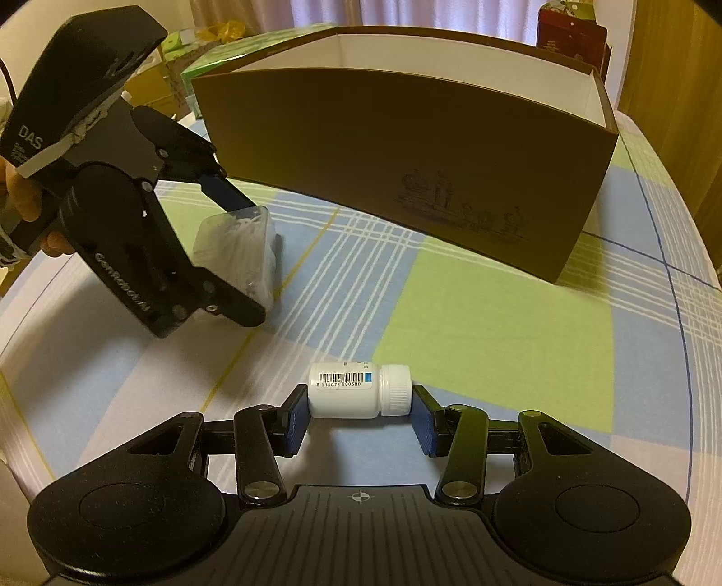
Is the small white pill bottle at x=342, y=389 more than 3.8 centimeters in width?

No

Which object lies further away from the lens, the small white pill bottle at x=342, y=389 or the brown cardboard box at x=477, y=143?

The brown cardboard box

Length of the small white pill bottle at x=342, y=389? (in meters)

0.042 meters

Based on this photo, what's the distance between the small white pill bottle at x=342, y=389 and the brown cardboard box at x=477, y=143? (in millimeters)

145 millimeters

